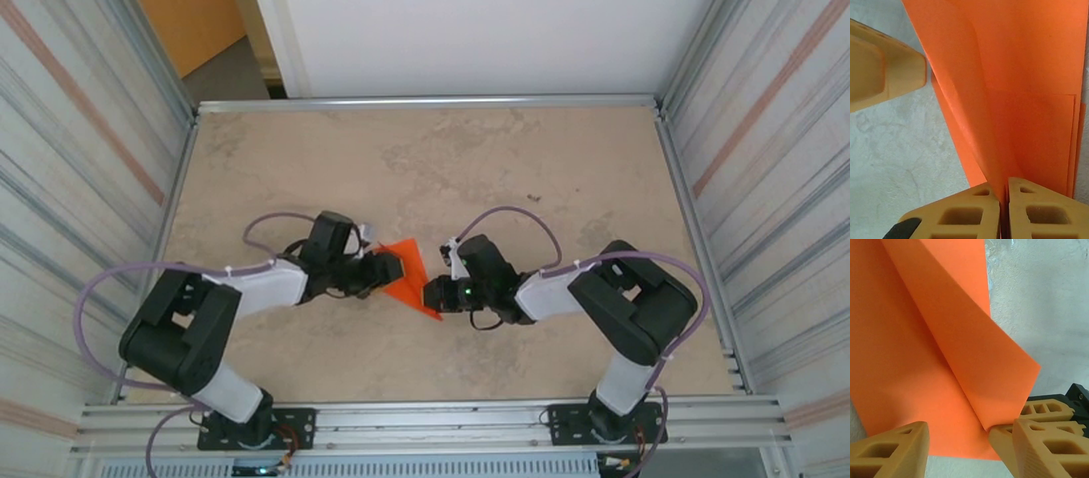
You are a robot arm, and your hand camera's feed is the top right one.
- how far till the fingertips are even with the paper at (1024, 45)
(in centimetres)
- 2.9 centimetres
